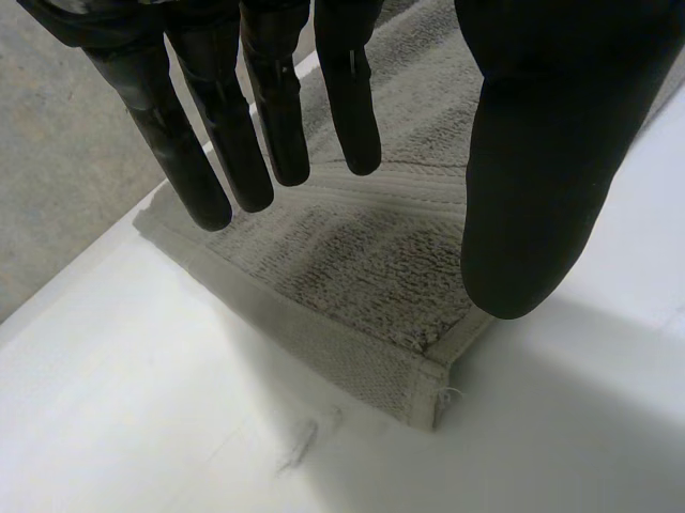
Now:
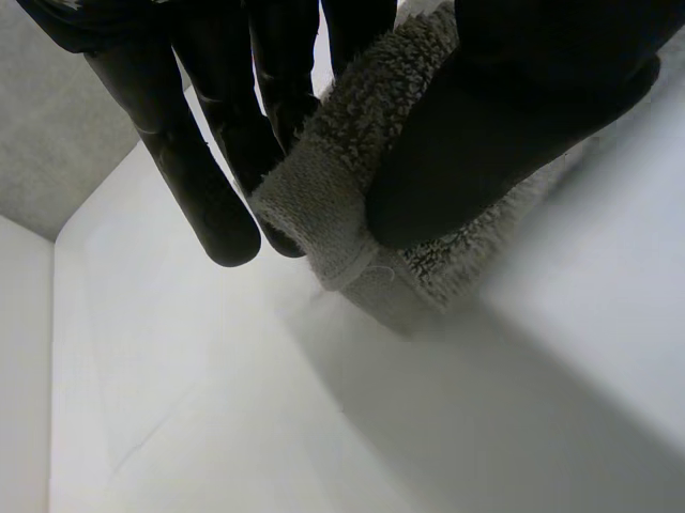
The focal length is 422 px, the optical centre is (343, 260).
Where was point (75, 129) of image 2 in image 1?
[30, 216]
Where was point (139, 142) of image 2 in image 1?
[105, 232]
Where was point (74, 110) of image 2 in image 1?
[31, 195]
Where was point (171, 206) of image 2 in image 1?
[114, 300]
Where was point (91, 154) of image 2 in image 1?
[46, 244]
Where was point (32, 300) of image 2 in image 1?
out of view
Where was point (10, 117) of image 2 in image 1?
out of view
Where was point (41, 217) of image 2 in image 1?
out of view
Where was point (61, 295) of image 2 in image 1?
out of view
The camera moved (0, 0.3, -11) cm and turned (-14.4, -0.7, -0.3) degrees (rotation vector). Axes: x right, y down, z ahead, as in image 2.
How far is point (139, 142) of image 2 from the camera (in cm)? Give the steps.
Match in image 1: (105, 232)
Lens distortion: small
Corrected for the turn = (105, 232) rotated by (14.4, 0.7, 0.3) degrees = (100, 121)
Disparity in x = 100 - 139 = -39 px
Pixels from centre = 100 - 343 = -243 px
Depth = (focal length · move right - pixels from centre · move ahead) / disparity = (422 · 0 - (-243) · (-11)) / (-39) = (0 - 2673) / (-39) = -2673 / (-39) = 68.5 cm
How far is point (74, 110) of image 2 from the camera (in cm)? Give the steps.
Match in image 1: (31, 195)
Lens distortion: small
Corrected for the turn = (31, 195) rotated by (14.4, 0.7, 0.3) degrees = (17, 79)
Disparity in x = 17 - 74 = -57 px
Pixels from centre = 17 - 343 = -326 px
Depth = (focal length · move right - pixels from centre · move ahead) / disparity = (422 · 0 - (-326) · (-11)) / (-57) = (0 - 3586) / (-57) = -3586 / (-57) = 62.9 cm
